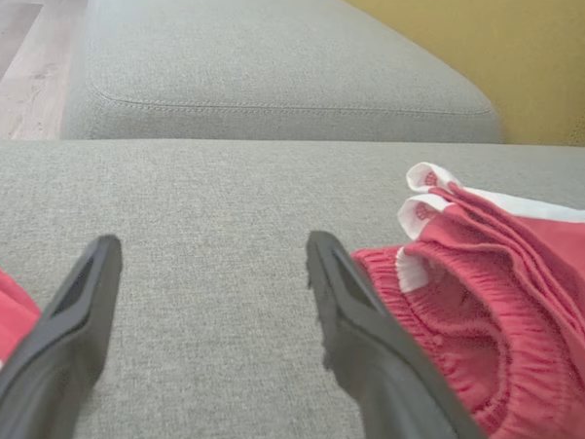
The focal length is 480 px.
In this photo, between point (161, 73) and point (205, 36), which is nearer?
point (161, 73)

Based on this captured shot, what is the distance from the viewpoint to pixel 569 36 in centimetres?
63.2

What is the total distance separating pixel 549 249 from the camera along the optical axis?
17.9cm

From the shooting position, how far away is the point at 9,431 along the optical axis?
5.6 cm

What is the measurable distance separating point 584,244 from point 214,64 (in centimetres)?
43.6

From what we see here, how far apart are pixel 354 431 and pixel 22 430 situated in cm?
14.3

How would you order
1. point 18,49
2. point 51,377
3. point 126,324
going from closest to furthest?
point 51,377, point 126,324, point 18,49

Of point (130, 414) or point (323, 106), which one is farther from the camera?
point (323, 106)

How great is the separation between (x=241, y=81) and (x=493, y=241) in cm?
42.4

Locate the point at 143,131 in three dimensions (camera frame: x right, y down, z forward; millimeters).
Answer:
(-161, -95, 497)

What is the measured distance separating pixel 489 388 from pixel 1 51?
5.687ft

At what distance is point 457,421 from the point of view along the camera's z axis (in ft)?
0.225

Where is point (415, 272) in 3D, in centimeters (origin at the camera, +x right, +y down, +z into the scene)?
(4.6, 2.0, 19.3)

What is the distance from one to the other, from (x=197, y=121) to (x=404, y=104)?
10.21 inches

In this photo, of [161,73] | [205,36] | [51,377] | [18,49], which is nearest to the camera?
[51,377]

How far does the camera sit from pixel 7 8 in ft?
6.026

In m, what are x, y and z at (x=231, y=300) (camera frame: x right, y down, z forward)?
(-0.028, 0.037, 0.218)

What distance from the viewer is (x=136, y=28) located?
24.56 inches

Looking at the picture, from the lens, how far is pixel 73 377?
0.071 meters

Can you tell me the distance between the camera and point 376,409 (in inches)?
3.06

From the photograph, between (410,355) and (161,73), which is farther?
(161,73)

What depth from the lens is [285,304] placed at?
22.3 cm

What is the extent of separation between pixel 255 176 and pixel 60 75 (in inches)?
50.76
